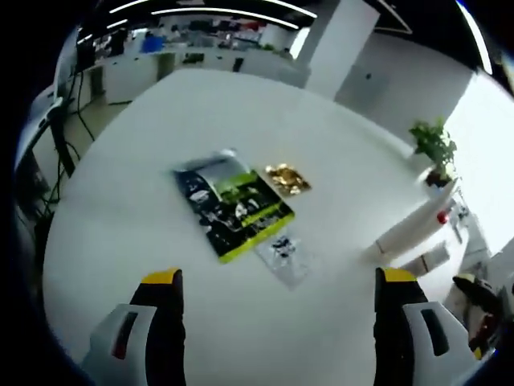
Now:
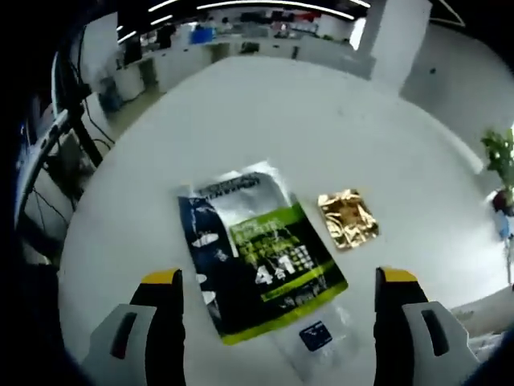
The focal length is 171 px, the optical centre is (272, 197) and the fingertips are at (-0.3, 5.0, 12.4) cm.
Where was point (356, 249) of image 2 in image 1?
[296, 196]
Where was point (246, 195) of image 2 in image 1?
[219, 167]
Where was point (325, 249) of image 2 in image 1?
[277, 195]
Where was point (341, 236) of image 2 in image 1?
[284, 188]
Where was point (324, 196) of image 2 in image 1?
[270, 167]
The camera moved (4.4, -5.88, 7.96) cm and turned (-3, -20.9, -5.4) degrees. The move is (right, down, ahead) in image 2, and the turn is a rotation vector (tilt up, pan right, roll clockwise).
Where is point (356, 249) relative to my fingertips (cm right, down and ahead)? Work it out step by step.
Match in image 1: (296, 196)
Lens distortion: too large to triangulate
Estimated depth: about 14.9 cm
Right of the camera: about 8.2 cm
Down from the camera: about 5.1 cm
Offset = (right, down, depth) - fingertips = (8.2, 5.1, 14.9) - (-0.3, 5.0, 12.4) = (8.5, 0.1, 2.5) cm
Would the fingertips close on that exact spot? no
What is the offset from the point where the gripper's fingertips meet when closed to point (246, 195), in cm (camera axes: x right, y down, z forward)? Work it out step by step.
Match in image 1: (219, 167)
Lens distortion: small
Corrected for the turn = (219, 167) rotated by (3, 20.9, 5.4) degrees = (286, 157)
Shift in x = 286 - 246 = 40 px
Pixels from centre = 286 - 272 = 14 px
Depth = (focal length * move right - pixels from centre * move ahead) / shift = (171 * 4.4 - 14 * 7.96) / 40 = (752.4 - 111.44) / 40 = 640.96 / 40 = 16.0 cm
Right of the camera = (x - centre x) * depth / focal length = (246 - 272) * 16.0 / 171 = -2.4 cm
Down from the camera = (y - centre y) * depth / focal length = (195 - 197) * 16.0 / 171 = -0.2 cm
Offset = (right, down, depth) - fingertips = (-2.4, -0.2, 16.0) - (-0.3, 5.0, 12.4) = (-2.1, -5.2, 3.6) cm
Would the fingertips close on that exact spot? no
